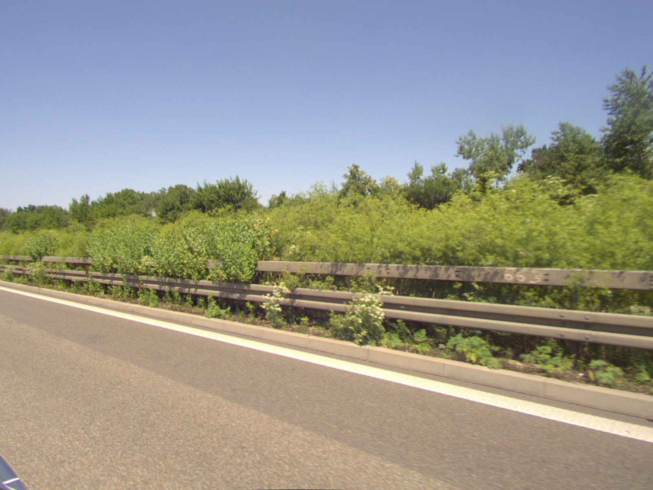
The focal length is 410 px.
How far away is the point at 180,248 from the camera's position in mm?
8744

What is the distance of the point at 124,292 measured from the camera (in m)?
10.4

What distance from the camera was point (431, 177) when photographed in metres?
33.7

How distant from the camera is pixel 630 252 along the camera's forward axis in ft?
15.0

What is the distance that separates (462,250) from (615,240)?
1.59 meters

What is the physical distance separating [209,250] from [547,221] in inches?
251

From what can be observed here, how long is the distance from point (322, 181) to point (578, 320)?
5.01m

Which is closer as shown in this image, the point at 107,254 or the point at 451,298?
the point at 451,298

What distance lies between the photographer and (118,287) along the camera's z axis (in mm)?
10763

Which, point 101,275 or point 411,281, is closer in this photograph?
point 411,281

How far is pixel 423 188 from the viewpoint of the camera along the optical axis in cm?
3378

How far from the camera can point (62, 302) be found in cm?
1117

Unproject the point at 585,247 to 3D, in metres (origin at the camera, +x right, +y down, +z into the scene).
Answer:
(2.99, 0.02, 4.94)

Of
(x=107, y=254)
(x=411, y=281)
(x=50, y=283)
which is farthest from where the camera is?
(x=50, y=283)

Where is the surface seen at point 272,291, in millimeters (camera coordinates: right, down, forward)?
(-946, 787, 7056)

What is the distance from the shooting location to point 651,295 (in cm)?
444

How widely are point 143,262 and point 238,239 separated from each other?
10.3 ft

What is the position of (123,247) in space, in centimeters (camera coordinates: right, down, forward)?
(-539, 7, 1052)

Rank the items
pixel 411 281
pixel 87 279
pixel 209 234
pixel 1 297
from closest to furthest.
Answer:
1. pixel 411 281
2. pixel 209 234
3. pixel 87 279
4. pixel 1 297

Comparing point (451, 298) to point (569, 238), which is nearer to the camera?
point (569, 238)

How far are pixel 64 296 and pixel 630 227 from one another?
13383 millimetres

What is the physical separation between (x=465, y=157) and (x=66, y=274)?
29.5 metres

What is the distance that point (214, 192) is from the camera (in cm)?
4987
